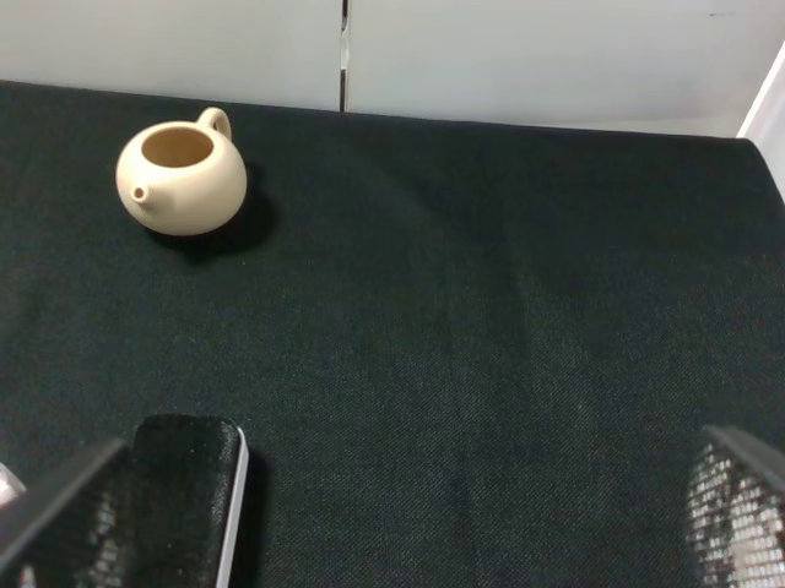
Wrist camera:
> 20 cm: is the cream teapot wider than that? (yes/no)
no
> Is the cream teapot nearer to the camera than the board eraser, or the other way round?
the board eraser
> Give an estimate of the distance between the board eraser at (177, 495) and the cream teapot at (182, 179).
21.1 cm
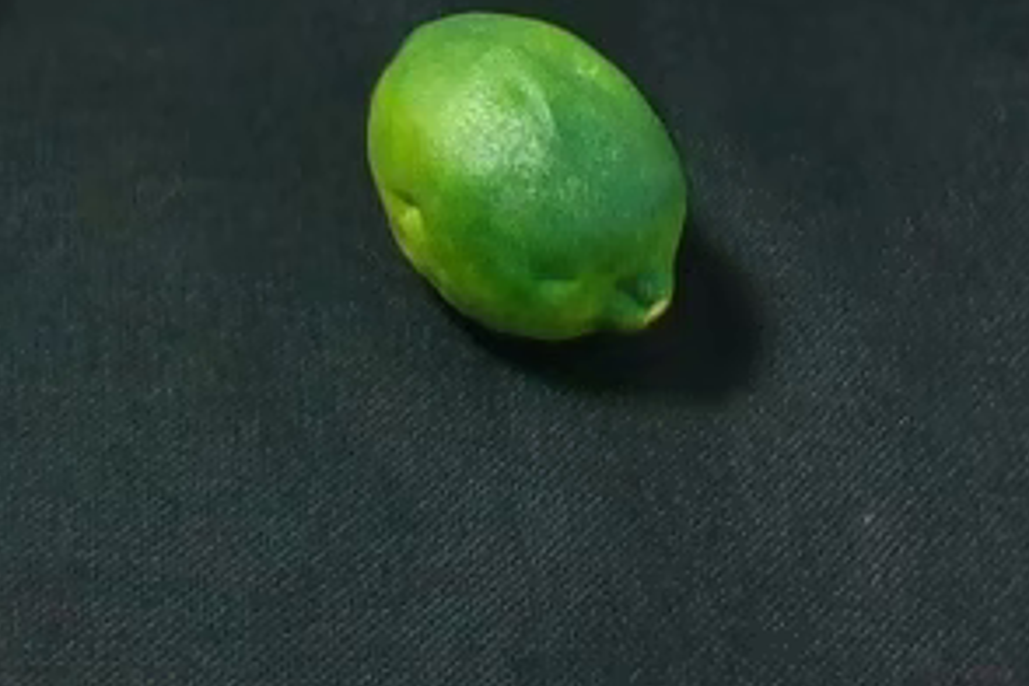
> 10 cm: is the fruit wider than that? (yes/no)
no
